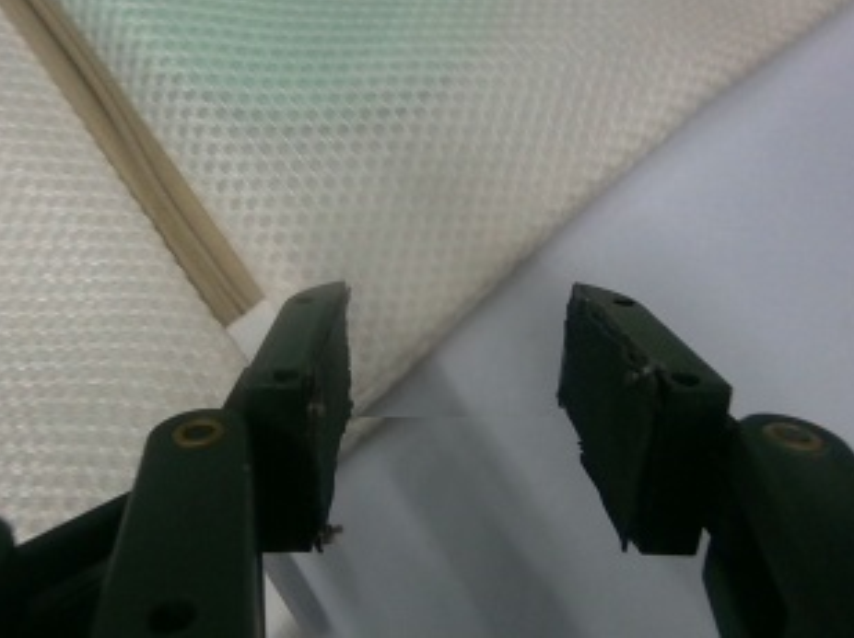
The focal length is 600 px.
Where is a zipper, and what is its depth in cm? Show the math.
Pixel: (145, 183)
Edge pixels: (104, 152), (145, 124)
Apparent span = √((145 − 104)² + (152 − 124)²) = 50 px
Actual span ≈ 1.3 cm
Distance = focal length × actual span ÷ apparent span = 600 × 1.3 ÷ 50 = 15.6 cm
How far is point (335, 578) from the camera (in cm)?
13.3
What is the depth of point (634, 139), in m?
0.161
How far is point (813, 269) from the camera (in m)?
0.164
